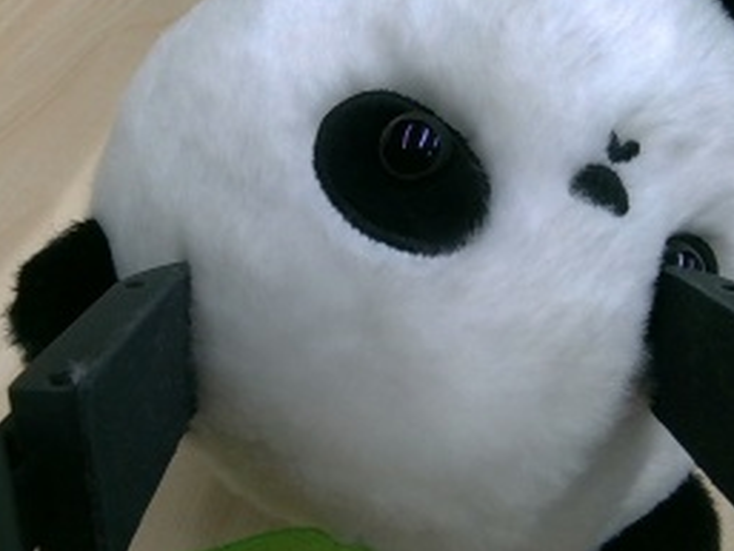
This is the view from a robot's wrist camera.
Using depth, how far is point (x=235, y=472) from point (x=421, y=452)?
3.1 cm
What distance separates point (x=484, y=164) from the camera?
8.6 cm
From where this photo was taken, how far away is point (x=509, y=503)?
8.1 cm
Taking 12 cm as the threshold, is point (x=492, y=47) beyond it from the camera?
No
